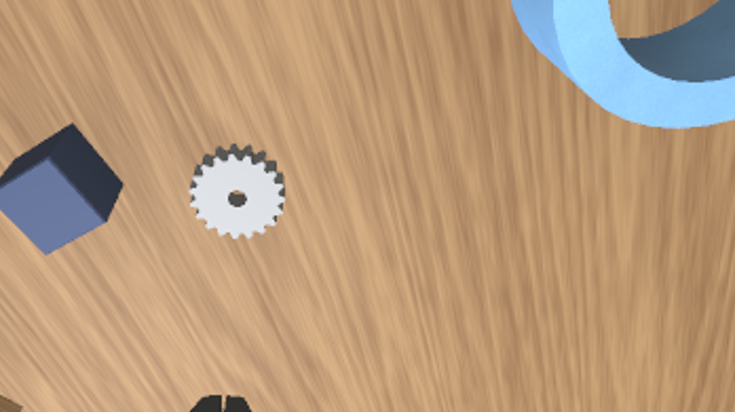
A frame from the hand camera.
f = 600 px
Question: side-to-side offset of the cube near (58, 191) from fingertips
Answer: Just about 3.1 inches to the left.

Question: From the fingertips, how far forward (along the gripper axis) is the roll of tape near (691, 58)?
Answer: Something like 5.8 inches.

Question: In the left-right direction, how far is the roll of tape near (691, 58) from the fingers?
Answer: From here, 5.7 inches to the right.

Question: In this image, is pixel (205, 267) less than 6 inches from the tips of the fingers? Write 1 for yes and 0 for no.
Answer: 0

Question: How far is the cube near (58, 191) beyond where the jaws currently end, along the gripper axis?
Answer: Around 5.4 inches to go.

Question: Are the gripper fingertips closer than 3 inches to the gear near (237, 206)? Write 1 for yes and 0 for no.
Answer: 0

